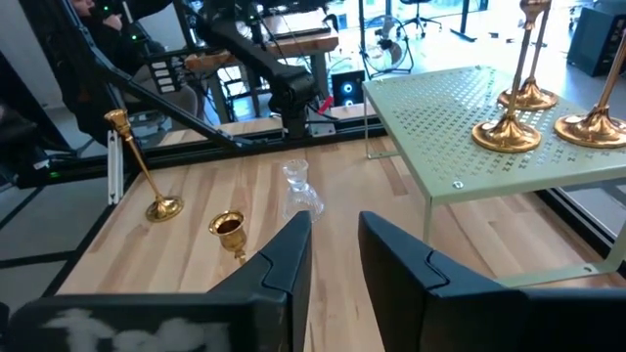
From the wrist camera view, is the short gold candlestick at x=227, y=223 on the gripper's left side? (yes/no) yes
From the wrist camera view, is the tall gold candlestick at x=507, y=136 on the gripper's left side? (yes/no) no
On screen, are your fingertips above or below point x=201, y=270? above
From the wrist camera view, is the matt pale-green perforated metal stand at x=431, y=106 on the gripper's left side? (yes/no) no
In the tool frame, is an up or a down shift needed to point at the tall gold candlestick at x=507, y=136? down
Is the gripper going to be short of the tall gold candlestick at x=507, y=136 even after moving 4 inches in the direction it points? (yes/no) yes
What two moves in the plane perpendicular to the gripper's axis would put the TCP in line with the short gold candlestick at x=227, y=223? 3 inches left, then 4 inches down
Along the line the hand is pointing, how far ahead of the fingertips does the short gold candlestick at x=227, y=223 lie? 6 inches
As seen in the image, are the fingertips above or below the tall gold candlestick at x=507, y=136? below
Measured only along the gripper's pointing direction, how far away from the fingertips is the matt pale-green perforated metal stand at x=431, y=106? 14 inches
